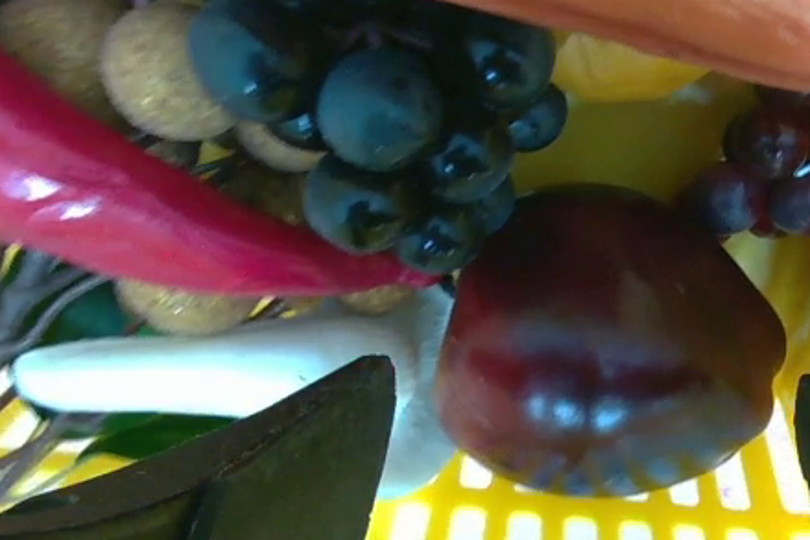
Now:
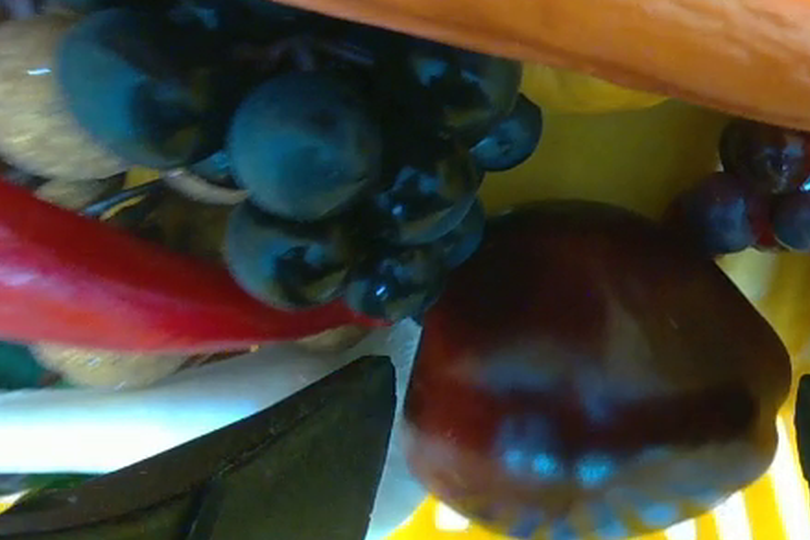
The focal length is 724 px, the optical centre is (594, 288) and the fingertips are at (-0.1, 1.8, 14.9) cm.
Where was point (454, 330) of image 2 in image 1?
[485, 292]
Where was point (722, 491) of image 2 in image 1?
[722, 449]
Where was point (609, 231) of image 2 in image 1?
[624, 206]
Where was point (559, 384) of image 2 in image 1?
[580, 336]
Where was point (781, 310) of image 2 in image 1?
[779, 295]
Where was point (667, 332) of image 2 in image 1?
[674, 297]
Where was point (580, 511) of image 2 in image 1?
[595, 457]
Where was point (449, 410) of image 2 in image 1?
[479, 364]
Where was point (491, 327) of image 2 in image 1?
[520, 286]
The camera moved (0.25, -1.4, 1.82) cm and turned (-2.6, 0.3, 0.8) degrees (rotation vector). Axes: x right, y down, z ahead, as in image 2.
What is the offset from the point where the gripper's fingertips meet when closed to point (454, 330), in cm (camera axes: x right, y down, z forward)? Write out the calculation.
Match in image 1: (485, 292)
Lens distortion: small
Without the rotation = (485, 292) rotated by (2.6, -0.3, -0.8) degrees = (481, 261)
Disparity in y = 261 - 330 = -69 px
Pixels from centre = 261 - 288 = -27 px
Depth = (focal length * move down - pixels from centre * move ahead) / disparity = (724 * (-1.4) - (-27) * 1.82) / (-69) = (-1013.6 - (-49.14)) / (-69) = -964.46 / (-69) = 14.0 cm
Right of the camera = (x - centre x) * depth / focal length = (454 - 594) * 14.0 / 724 = -2.7 cm
Down from the camera = (y - centre y) * depth / focal length = (330 - 288) * 14.0 / 724 = 0.8 cm
Offset = (right, down, depth) - fingertips = (-2.7, 0.8, 14.0) - (-0.1, 1.8, 14.9) = (-2.6, -1.0, -0.9) cm
Between the fingers? maybe
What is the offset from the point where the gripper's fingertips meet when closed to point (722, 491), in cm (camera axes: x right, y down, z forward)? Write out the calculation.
Match in image 1: (722, 449)
Lens distortion: small
Without the rotation = (722, 449) rotated by (2.6, -0.3, -0.8) degrees = (719, 413)
Disparity in y = 413 - 491 = -78 px
Pixels from centre = 413 - 288 = 125 px
Depth = (focal length * move down - pixels from centre * move ahead) / disparity = (724 * (-1.4) - 125 * 1.82) / (-78) = (-1013.6 - 227.5) / (-78) = -1241.1 / (-78) = 15.9 cm
Right of the camera = (x - centre x) * depth / focal length = (722 - 594) * 15.9 / 724 = 2.8 cm
Down from the camera = (y - centre y) * depth / focal length = (491 - 288) * 15.9 / 724 = 4.5 cm
Offset = (right, down, depth) - fingertips = (2.8, 4.5, 15.9) - (-0.1, 1.8, 14.9) = (2.9, 2.7, 1.0) cm
Between the fingers? no
